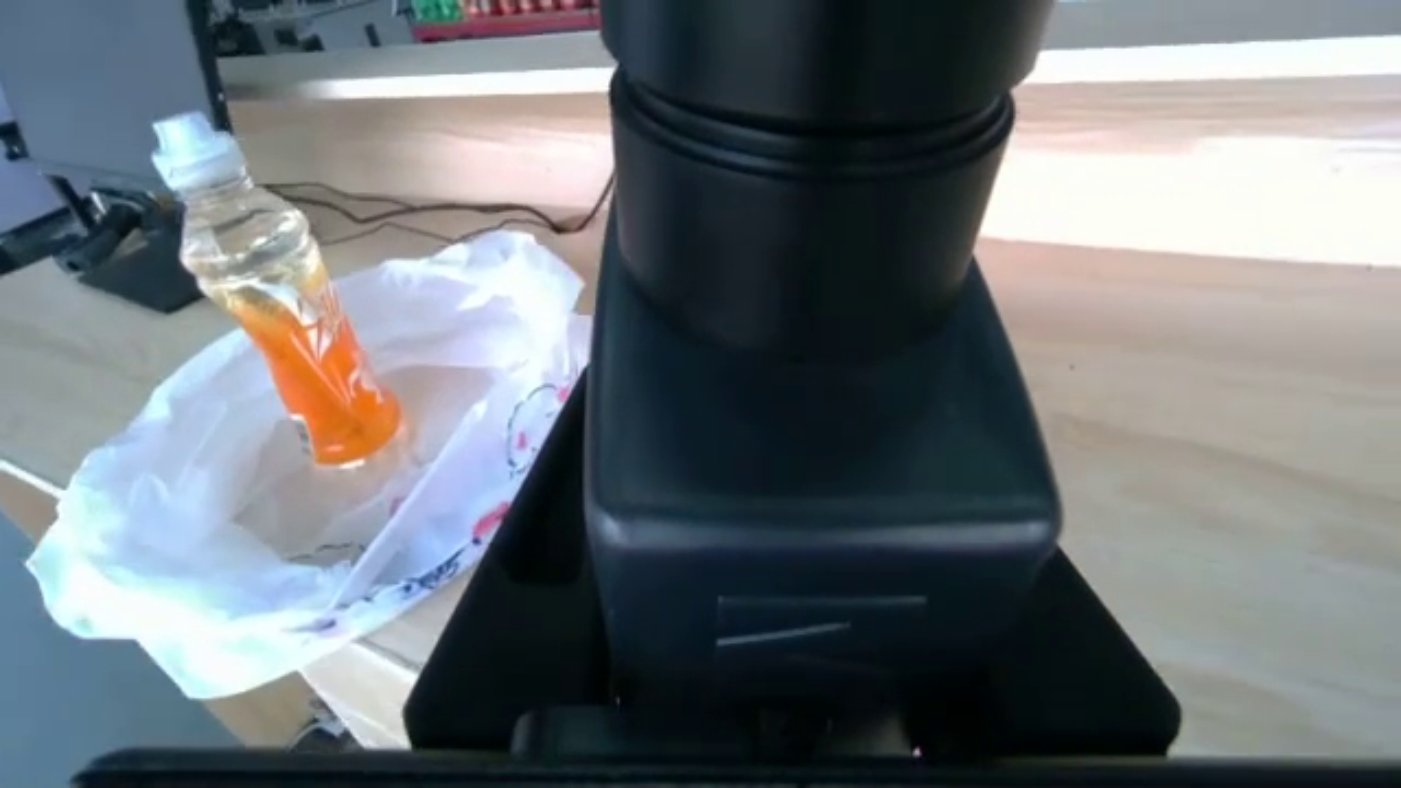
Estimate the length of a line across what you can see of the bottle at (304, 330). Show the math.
Real size ~ 20.9 cm
Endpoints: (165, 120), (382, 449)
Size in pixels = sqrt((382 - 165)**2 + (449 - 120)**2) = 394 px
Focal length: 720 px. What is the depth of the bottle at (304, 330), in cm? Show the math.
Depth = focal length * real size / size in pixels = 720 * 20.9 / 394 = 38.2 cm
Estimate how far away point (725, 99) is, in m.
0.06
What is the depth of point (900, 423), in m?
0.07
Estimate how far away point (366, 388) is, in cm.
44.7
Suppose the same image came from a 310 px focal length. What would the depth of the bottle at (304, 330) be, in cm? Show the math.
Depth = focal length * real size / size in pixels = 310 * 20.9 / 394 = 16.4 cm
